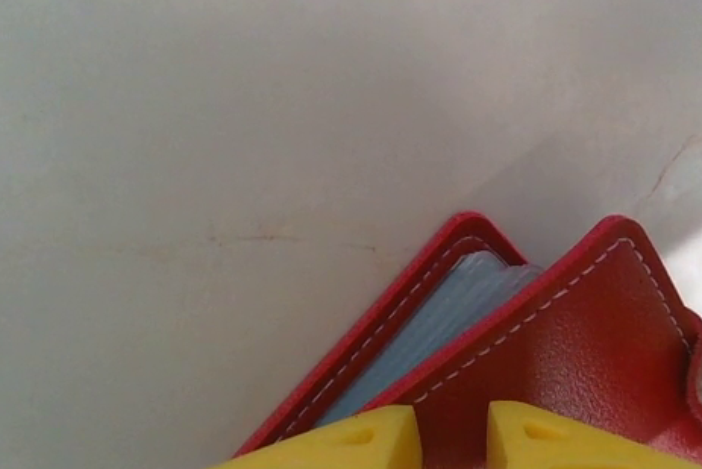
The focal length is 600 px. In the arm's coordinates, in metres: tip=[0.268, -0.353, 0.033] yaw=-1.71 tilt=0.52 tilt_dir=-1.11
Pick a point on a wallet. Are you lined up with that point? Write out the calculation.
Wallet: pixel (590, 337)
Spot straight below the gripper: (447, 430)
Offset right in the picture ≈ 0.026 m
Offset up in the picture ≈ 0.012 m
Picture right, in the arm's axes = (cos(yaw), sin(yaw)) = (cos(-1.71), sin(-1.71)) = (-0.139, -0.990)
Picture up, in the arm's axes = (-sin(yaw), cos(yaw)) = (0.990, -0.139)
Move = offset right × picture right + offset up × picture up = 0.026 × (-0.139, -0.990) + 0.012 × (0.990, -0.139) = (0.008, -0.027) m
Goal = tip + move = (0.268, -0.353) + (0.008, -0.027) = (0.276, -0.380) m
Length of the move = √(0.008² + (-0.027)²) = 0.028 m
Lined up (within 0.02 m)? 0.028 ≥ 0.02, so no
